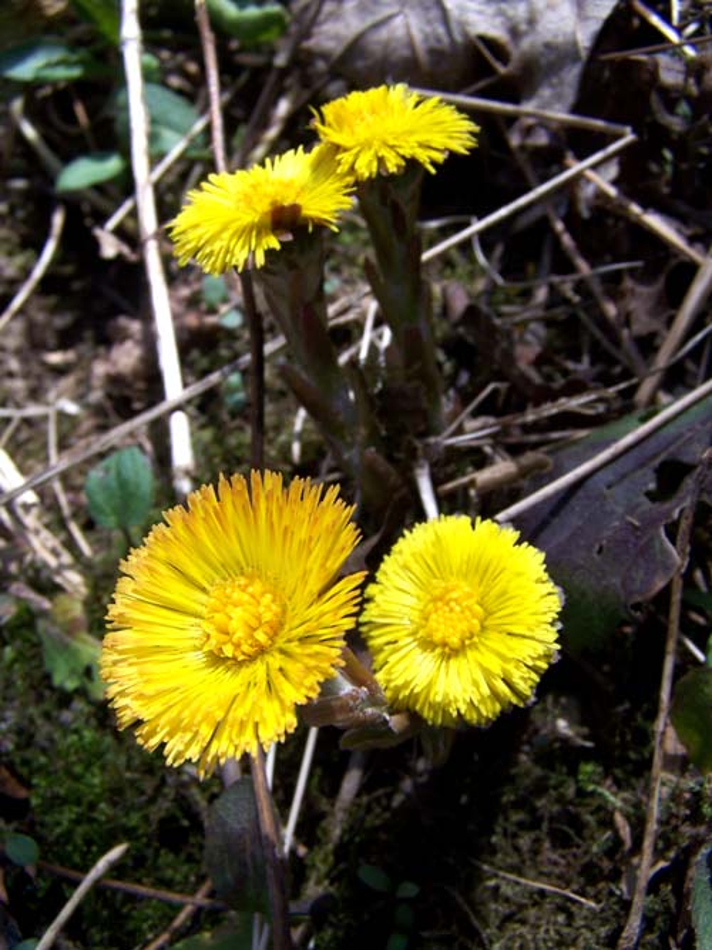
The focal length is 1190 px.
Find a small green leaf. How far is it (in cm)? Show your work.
Position in the image: (237, 849)
Edges: (229, 785), (244, 909)
Size in the image = √((244 - 229)² + (909 - 785)²) = 125 px
Real size ≈ 1.4 cm
Depth = focal length × real size / size in the image = 1190 × 1.4 / 125 = 13.3 cm
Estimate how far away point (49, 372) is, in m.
0.20
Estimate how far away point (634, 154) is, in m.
0.17
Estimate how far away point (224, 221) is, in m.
0.13
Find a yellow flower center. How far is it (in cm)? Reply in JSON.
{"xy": [242, 618], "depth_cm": 11.9}
